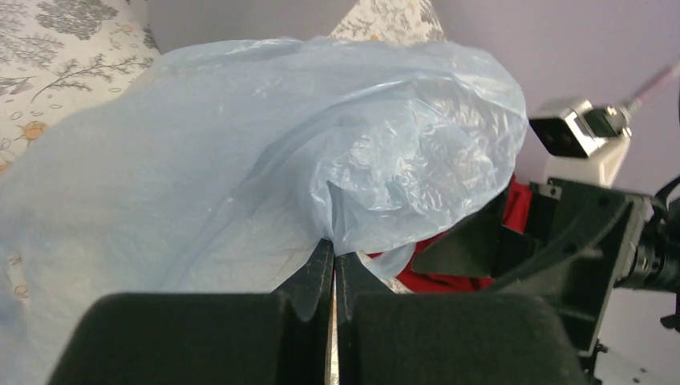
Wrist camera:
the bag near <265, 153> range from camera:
17 centimetres
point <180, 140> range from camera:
19 centimetres
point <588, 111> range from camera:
23 centimetres
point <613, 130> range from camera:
23 centimetres
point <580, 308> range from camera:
21 centimetres
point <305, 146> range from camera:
15 centimetres
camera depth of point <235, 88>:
18 centimetres
